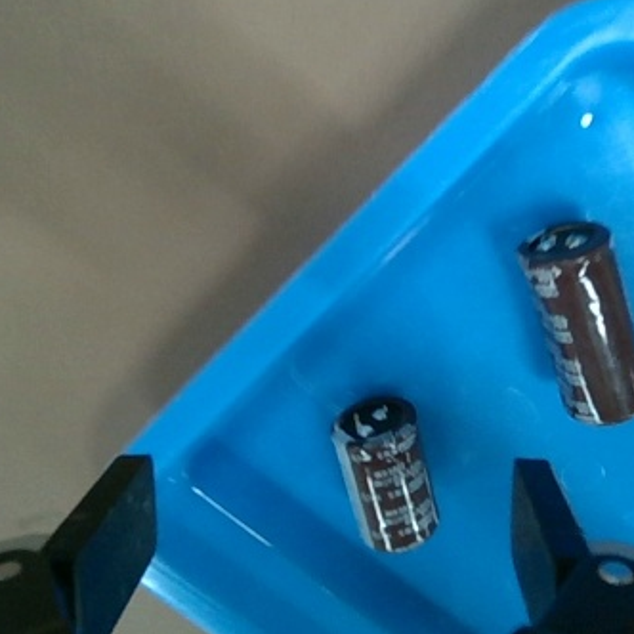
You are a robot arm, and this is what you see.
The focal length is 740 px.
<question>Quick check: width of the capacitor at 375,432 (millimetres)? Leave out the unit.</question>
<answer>27</answer>
